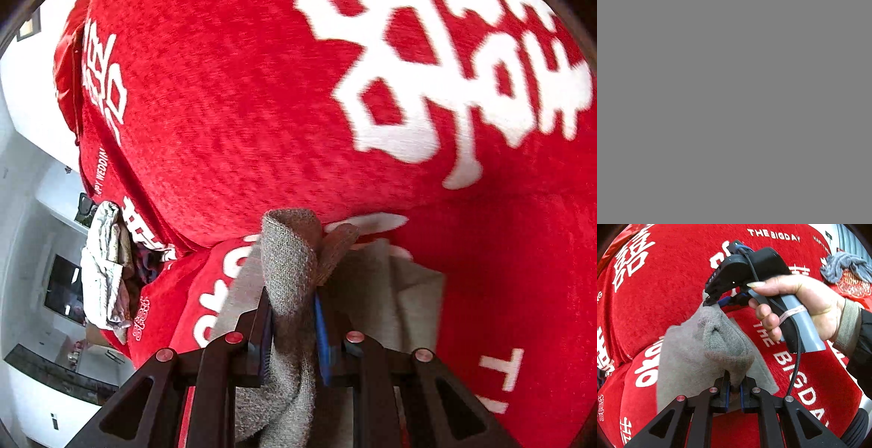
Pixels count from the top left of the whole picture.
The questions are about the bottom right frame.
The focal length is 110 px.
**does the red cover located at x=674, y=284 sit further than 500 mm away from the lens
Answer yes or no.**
no

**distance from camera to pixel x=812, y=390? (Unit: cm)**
about 13.5 cm

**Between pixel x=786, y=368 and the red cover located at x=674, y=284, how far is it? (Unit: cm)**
about 36.2 cm

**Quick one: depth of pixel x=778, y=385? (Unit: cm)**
about 15.9 cm

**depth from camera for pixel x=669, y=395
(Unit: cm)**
about 13.3 cm

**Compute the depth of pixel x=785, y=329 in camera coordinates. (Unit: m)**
about 0.098 m

